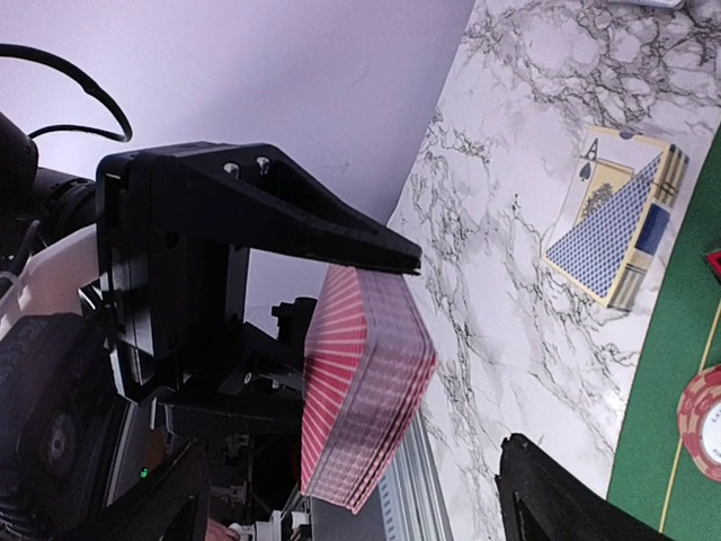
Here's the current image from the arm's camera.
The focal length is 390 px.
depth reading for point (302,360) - 16.9 cm
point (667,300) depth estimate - 14.6 cm
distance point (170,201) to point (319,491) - 9.2 cm
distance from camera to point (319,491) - 9.9 cm
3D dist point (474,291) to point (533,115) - 15.9 cm
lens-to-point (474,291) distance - 32.8 cm
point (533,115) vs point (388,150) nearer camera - point (533,115)
